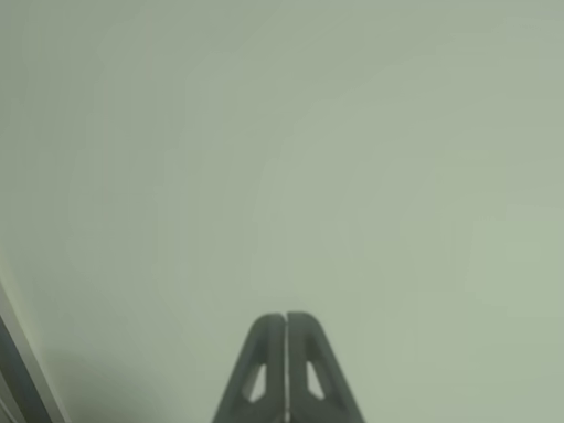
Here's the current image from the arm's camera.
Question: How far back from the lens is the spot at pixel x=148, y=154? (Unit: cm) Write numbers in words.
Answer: Sixty-seven centimetres

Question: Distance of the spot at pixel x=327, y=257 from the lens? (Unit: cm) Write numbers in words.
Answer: Seventy-two centimetres

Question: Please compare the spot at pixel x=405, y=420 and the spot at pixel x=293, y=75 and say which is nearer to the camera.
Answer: The spot at pixel x=293, y=75

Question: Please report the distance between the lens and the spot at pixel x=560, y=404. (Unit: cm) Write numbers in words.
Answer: Seventy-nine centimetres

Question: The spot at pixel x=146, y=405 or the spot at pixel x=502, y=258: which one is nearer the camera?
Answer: The spot at pixel x=502, y=258

